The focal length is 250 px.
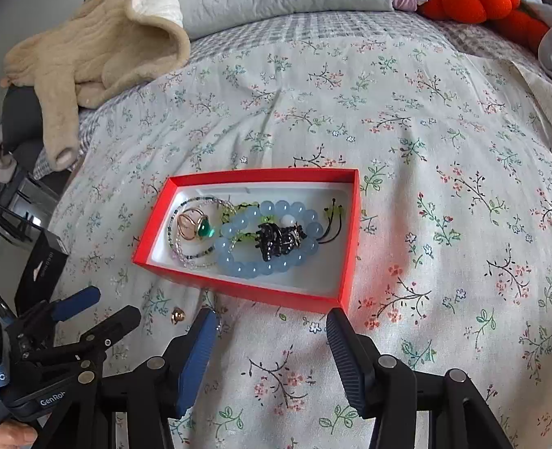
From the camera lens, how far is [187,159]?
1.032ft

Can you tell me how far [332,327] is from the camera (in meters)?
0.105

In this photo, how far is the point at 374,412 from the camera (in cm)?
5.6

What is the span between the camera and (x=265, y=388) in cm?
16.2

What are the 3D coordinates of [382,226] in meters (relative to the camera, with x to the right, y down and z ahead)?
(0.091, 0.000, 0.202)

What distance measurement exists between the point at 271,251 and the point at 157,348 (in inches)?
6.34

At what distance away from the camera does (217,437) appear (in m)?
0.139

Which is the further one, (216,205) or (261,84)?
(261,84)

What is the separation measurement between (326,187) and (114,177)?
1.265 ft

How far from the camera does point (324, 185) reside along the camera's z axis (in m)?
0.183

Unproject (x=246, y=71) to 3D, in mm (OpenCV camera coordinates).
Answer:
(-50, -272, 380)

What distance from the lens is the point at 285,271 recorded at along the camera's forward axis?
0.166 metres

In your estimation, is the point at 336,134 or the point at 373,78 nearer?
the point at 336,134

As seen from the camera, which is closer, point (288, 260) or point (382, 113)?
point (288, 260)

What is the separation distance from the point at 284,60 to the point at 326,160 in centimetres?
24.3

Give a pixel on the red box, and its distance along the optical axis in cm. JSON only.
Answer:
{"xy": [346, 260], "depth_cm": 13.6}

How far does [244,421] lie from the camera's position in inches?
5.77

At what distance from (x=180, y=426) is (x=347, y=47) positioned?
54.2 centimetres
